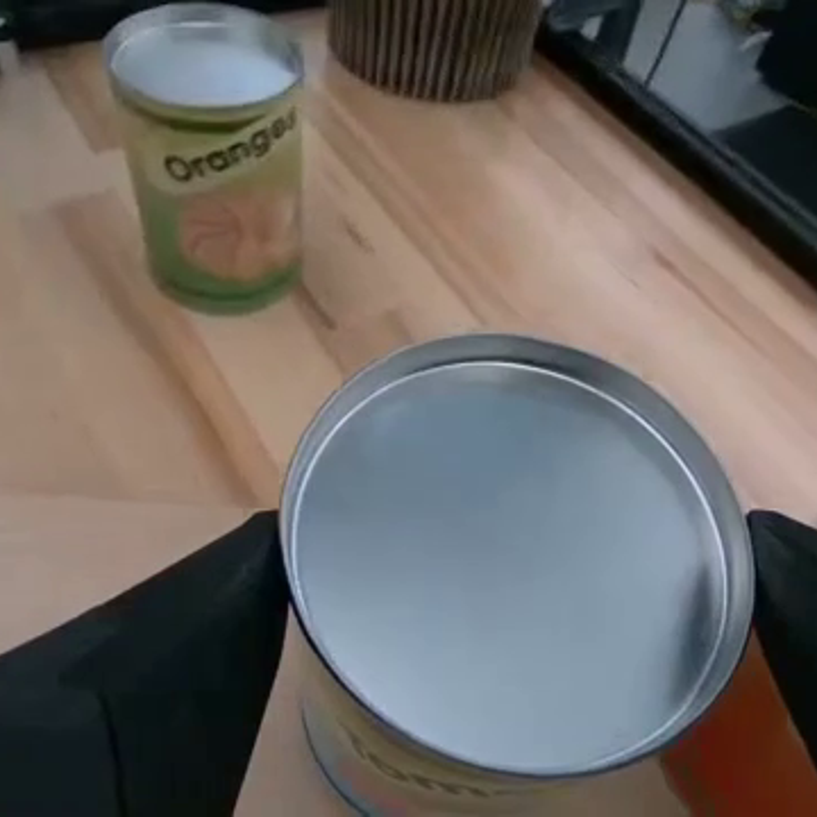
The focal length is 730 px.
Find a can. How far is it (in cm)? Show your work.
Location: (205, 64)
Edge pixels: (129, 174), (300, 138)
Size in pixels = √((300 - 129)² + (174 - 138)²) = 175 px
Physical size ≈ 6.4 cm
Distance from the camera = focal length · physical size / size in pixels = 730 · 6.4 / 175 = 26.7 cm
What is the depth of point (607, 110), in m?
0.451
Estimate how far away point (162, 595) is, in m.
0.075
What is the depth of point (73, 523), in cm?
20.9
